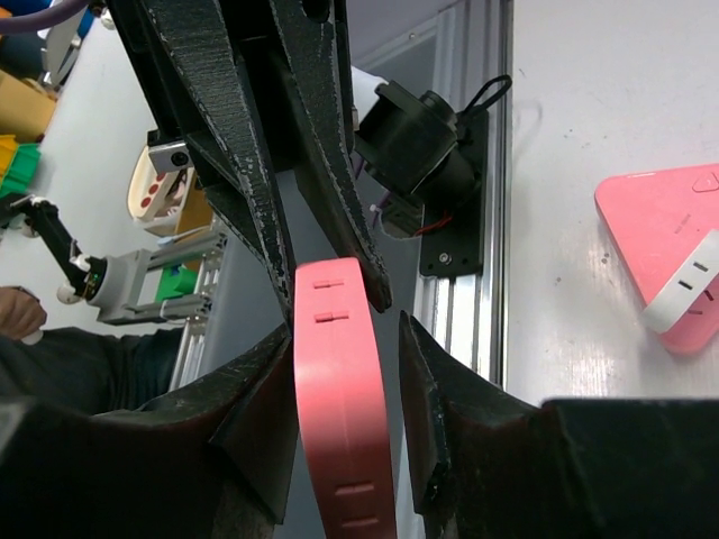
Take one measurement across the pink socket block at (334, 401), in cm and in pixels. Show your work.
Actual size ≈ 1.7 cm
Edges: (298, 406), (384, 396)
Size in the image = √((384 − 298)² + (406 − 396)²) = 87 px
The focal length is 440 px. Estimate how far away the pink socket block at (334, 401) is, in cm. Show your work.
Depth = focal length × actual size ÷ size in the image = 440 × 1.7 ÷ 87 = 8.6 cm
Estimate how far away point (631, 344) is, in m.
0.333
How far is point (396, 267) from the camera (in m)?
0.512
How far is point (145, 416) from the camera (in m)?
0.063
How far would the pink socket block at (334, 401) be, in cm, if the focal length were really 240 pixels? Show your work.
Depth = focal length × actual size ÷ size in the image = 240 × 1.7 ÷ 87 = 4.7 cm
